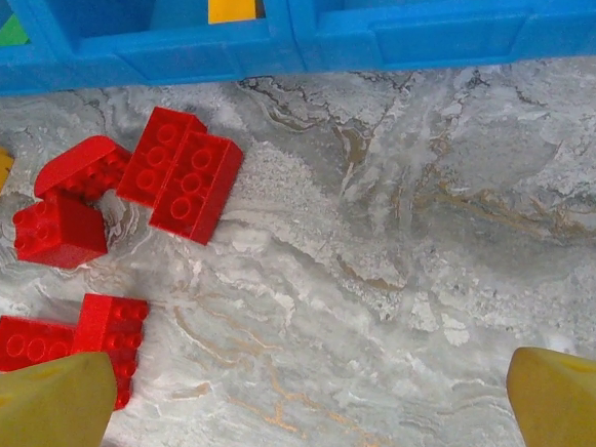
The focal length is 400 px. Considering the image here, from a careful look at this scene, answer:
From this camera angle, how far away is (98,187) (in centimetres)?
27.4

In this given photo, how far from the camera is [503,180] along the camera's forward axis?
8.41 inches

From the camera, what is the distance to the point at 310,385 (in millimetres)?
213

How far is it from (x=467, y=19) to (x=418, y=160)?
0.075m

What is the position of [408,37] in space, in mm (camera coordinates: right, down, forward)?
(56, -95, 200)

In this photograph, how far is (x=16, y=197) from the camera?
30.4 cm

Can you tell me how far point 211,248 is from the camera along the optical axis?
249mm

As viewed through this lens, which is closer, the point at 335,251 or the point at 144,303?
the point at 335,251

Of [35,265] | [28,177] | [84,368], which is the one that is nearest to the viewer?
[84,368]

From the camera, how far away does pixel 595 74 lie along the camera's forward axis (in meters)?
0.215

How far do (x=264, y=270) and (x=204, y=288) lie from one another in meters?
0.039

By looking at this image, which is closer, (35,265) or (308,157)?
(308,157)

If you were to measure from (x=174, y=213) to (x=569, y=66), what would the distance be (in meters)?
0.242

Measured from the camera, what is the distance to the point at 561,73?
220 mm

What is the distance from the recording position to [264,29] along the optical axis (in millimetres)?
213

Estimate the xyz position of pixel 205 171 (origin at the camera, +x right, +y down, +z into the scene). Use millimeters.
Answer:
(-56, -31, 243)

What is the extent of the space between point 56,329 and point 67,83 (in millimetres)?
164

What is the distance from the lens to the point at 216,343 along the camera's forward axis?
0.233 metres

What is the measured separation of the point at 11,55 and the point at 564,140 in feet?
1.115

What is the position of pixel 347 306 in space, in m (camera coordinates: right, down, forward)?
(0.027, 0.045, 0.219)

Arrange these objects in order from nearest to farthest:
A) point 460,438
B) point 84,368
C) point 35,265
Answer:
point 84,368 < point 460,438 < point 35,265

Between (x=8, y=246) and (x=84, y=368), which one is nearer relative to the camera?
(x=84, y=368)

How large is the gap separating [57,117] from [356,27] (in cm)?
24.7
